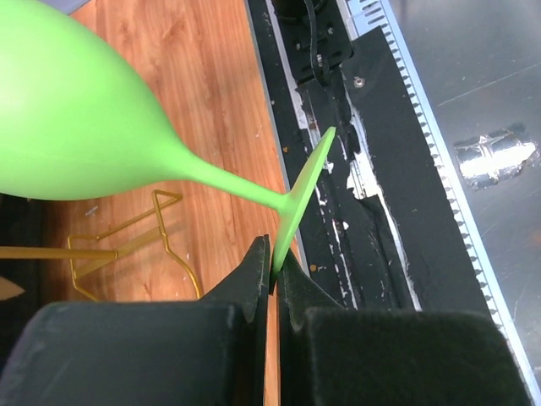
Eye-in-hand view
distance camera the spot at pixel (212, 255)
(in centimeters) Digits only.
38.0
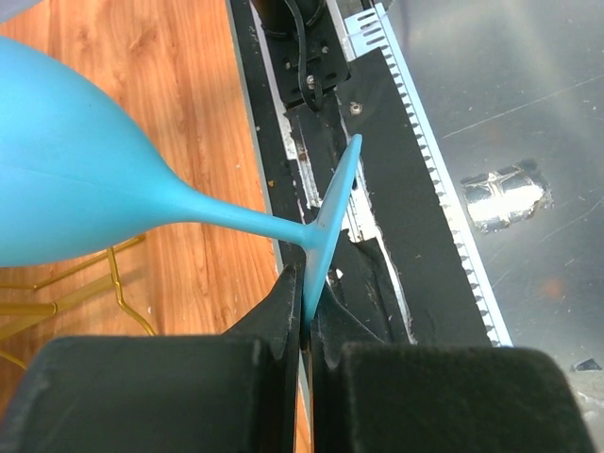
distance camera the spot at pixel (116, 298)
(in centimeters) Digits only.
37.0
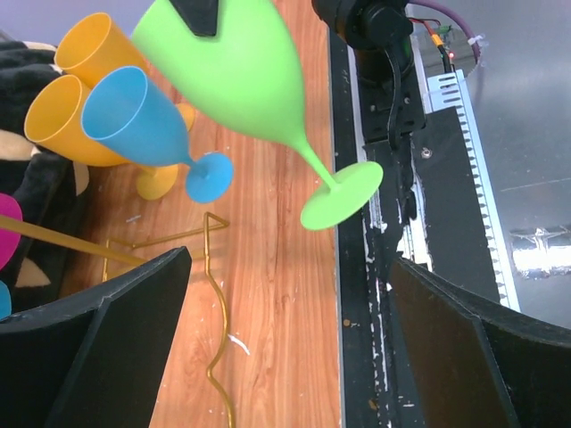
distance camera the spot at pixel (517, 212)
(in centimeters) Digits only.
32.4
